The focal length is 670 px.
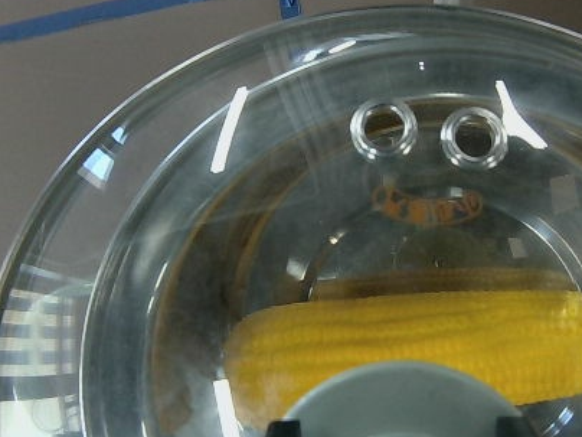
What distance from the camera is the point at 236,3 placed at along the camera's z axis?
0.337 m

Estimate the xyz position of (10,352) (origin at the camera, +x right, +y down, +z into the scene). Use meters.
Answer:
(-0.086, 0.041, 0.215)

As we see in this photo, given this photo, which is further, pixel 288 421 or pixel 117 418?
pixel 117 418

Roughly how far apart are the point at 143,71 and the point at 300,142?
0.158 meters

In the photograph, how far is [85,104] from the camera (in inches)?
14.47

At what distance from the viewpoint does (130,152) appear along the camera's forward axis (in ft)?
0.685

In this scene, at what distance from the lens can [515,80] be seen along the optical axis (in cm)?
19.9

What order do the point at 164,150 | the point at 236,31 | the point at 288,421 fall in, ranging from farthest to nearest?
the point at 236,31, the point at 164,150, the point at 288,421

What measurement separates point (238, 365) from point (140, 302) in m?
0.045

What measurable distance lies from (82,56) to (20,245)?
184mm

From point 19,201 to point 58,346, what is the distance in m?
0.191

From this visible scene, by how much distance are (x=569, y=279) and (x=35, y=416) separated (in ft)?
0.629

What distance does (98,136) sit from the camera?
206 mm

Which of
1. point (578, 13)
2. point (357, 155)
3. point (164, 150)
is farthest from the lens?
point (578, 13)

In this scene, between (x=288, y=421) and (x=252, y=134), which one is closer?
(x=288, y=421)

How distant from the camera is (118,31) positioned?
35.6cm

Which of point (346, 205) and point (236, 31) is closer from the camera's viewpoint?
point (346, 205)

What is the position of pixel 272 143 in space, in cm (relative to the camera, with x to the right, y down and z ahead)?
(-0.6, -2.5, 22.7)

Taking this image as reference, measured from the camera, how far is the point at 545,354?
0.768ft

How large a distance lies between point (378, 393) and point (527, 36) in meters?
0.110

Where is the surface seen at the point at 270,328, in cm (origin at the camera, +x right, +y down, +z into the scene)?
(-0.8, 4.1, 25.0)

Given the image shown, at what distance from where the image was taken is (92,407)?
22.8 cm

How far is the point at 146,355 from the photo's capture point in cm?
23.1
